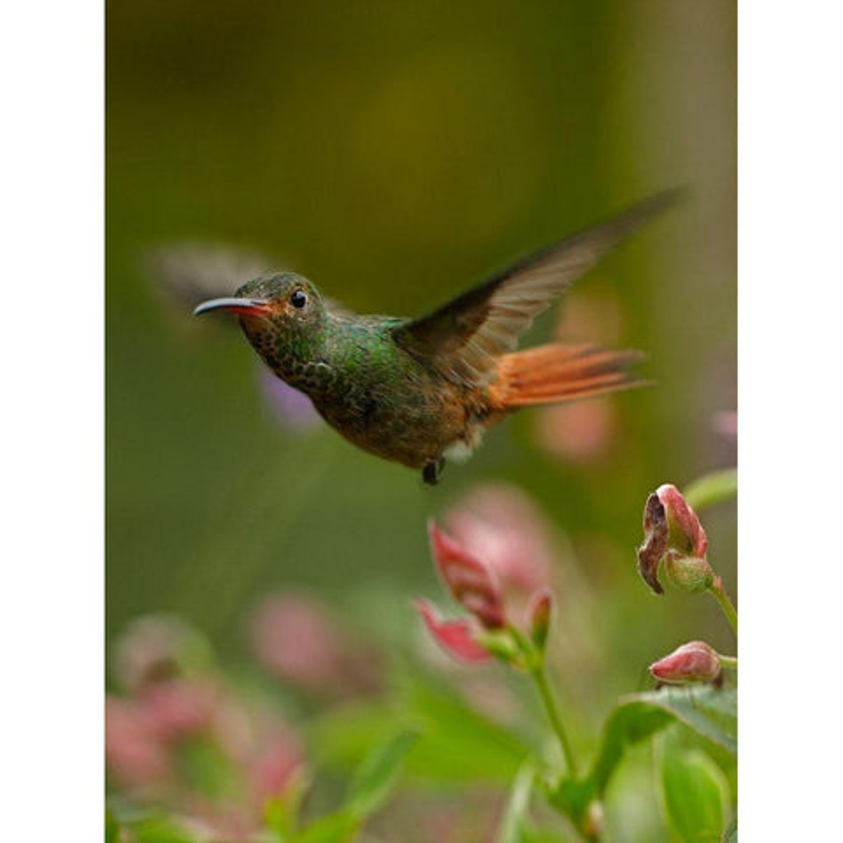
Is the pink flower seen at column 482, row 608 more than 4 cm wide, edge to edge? nope
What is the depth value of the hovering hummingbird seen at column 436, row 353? From the lens, the hovering hummingbird seen at column 436, row 353 is about 37.9 cm away.
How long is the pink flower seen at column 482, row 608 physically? The length of the pink flower seen at column 482, row 608 is about 3.1 cm.
